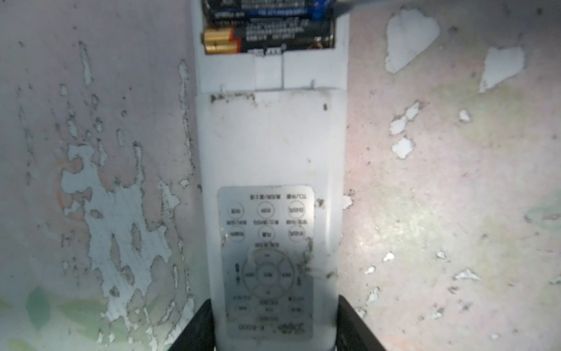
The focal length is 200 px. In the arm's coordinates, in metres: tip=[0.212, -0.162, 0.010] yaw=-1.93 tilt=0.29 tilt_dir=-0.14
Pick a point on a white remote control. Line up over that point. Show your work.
White remote control: at (263, 312)
Going straight down, the gripper lands at: (271, 305)
Error right in the picture ≈ -0.001 m
Error up in the picture ≈ 0.011 m (measured parallel to the ground, though from here the point appears below the landing spot)
Picture right, in the arm's axes = (cos(yaw), sin(yaw)) = (cos(-1.93), sin(-1.93)) = (-0.352, -0.936)
Picture up, in the arm's axes = (-sin(yaw), cos(yaw)) = (0.936, -0.352)
Move = error right * picture right + error up * picture up = -0.001 * (-0.352, -0.936) + 0.011 * (0.936, -0.352) = (0.011, -0.003) m
Goal = tip + move = (0.212, -0.162) + (0.011, -0.003) = (0.223, -0.165) m
Distance to move = sqrt(0.011^2 + (-0.003)^2) = 0.011 m
Lined up already (within 0.02 m)? 0.011 < 0.02, so yes
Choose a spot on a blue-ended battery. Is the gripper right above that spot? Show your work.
Blue-ended battery: at (226, 12)
Going straight down, the gripper lands at: (271, 305)
Error right in the picture ≈ -0.013 m
Error up in the picture ≈ 0.109 m
Picture right, in the arm's axes = (cos(yaw), sin(yaw)) = (cos(-1.93), sin(-1.93)) = (-0.352, -0.936)
Picture up, in the arm's axes = (-sin(yaw), cos(yaw)) = (0.936, -0.352)
Move = error right * picture right + error up * picture up = -0.013 * (-0.352, -0.936) + 0.109 * (0.936, -0.352) = (0.107, -0.026) m
Goal = tip + move = (0.212, -0.162) + (0.107, -0.026) = (0.319, -0.188) m
Distance to move = sqrt(0.107^2 + (-0.026)^2) = 0.110 m
Lined up (within 0.02 m)? 0.110 >= 0.02, so no
